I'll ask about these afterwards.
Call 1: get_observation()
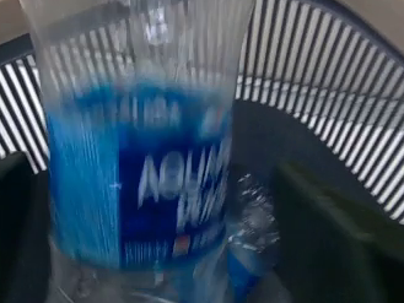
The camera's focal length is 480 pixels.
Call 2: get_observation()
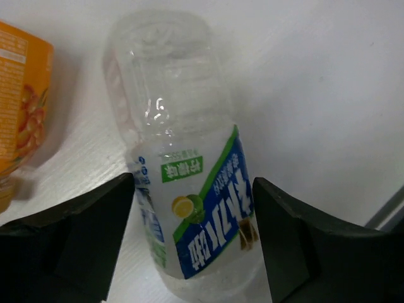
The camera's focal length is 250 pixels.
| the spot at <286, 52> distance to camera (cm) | 20 |
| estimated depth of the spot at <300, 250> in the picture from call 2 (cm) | 8 |
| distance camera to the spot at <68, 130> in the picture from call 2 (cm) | 18 |
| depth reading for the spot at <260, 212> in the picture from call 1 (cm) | 33 |
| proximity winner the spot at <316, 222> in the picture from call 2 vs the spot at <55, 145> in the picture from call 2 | spot at <316, 222> in the picture from call 2 |
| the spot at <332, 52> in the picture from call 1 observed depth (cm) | 25 |
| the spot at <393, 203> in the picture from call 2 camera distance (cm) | 21 |
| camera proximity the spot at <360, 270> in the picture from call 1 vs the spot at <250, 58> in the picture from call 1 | spot at <360, 270> in the picture from call 1 |
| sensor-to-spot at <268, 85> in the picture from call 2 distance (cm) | 20 |
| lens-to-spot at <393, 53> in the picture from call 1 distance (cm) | 22 |
